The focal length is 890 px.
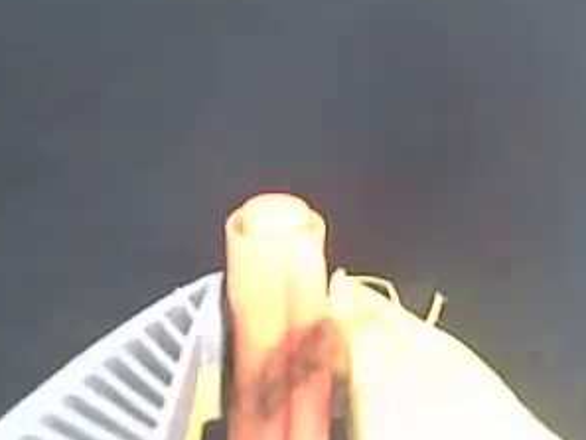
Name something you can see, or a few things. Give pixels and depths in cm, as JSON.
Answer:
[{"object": "pen", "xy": [277, 346], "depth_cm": 12.9}]

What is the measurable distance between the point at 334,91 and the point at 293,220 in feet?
0.856

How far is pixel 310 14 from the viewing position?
0.377m

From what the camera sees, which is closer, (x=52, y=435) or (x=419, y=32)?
(x=52, y=435)

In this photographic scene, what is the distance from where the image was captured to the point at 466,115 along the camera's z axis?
42.3 centimetres

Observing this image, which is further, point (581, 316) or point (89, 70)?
point (581, 316)

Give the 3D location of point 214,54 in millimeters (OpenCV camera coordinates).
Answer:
(-32, -66, 354)

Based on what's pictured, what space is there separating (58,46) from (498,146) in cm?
21.9

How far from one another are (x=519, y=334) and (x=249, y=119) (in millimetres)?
181

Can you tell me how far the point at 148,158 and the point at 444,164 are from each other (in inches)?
5.81

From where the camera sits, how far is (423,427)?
0.331 feet

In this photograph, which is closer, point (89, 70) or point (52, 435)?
point (52, 435)

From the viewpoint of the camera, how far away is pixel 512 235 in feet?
1.443

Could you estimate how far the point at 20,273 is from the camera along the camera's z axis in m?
0.318

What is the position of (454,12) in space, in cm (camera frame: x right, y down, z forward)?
(7.8, -9.9, 41.9)

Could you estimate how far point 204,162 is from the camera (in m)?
0.352

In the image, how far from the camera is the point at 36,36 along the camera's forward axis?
317 mm

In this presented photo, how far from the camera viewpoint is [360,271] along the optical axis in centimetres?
39.2
